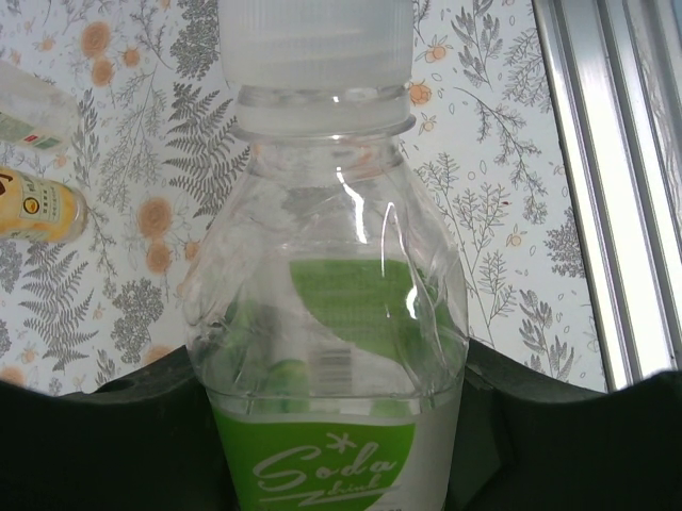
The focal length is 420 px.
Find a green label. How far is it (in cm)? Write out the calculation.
Pixel: (288, 465)
Opposite edges: (228, 460), (400, 472)
Apparent size = √((400 - 228)² + (472 - 460)²) = 172 px
Real size ≈ 3.4 cm
Distance from the camera = focal length · real size / apparent size = 420 · 3.4 / 172 = 8.3 cm
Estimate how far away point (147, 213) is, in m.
0.417
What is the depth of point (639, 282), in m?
0.303
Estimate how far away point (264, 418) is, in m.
0.074
